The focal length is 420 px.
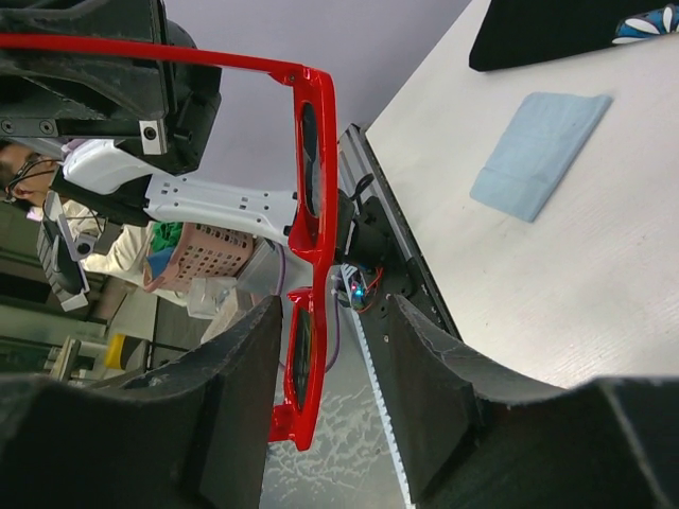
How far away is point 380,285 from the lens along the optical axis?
57.0cm

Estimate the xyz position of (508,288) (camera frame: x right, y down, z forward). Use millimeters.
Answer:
(173, 34, 421)

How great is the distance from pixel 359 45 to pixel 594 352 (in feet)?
1.912

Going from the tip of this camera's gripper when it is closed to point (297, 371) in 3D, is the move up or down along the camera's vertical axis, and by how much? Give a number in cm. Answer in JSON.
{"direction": "down", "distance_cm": 2.9}

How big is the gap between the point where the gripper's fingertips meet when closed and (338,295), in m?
0.499

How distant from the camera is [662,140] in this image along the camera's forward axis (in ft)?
1.142

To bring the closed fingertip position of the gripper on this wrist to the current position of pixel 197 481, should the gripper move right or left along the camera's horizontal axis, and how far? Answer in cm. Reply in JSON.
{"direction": "left", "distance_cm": 2.1}

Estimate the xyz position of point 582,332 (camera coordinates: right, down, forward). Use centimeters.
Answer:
(20.9, 6.6, 35.1)

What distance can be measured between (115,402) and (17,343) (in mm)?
5218

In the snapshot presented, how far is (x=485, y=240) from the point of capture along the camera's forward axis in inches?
18.23

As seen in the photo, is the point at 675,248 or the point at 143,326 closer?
the point at 675,248

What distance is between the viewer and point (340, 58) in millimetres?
698

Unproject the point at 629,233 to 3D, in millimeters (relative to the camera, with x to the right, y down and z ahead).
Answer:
(245, -19, 346)

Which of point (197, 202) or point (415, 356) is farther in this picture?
point (197, 202)

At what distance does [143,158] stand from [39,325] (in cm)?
493.3

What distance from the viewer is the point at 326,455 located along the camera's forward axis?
0.553 metres

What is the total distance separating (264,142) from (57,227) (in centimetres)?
38.4

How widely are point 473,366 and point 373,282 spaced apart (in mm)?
493

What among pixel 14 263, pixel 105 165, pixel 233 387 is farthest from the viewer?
pixel 14 263

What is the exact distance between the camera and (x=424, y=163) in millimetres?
589

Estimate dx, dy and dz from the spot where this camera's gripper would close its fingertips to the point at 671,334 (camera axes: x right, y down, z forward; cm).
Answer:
(24.7, 4.1, 15.3)

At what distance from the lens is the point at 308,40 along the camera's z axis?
0.667 metres

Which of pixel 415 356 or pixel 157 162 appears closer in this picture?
pixel 415 356

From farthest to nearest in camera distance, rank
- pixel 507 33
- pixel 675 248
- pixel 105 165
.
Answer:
pixel 507 33
pixel 105 165
pixel 675 248

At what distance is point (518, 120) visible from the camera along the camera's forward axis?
0.477 metres

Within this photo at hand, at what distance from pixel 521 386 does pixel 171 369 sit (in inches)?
2.58

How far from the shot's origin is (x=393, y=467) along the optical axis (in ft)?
1.514
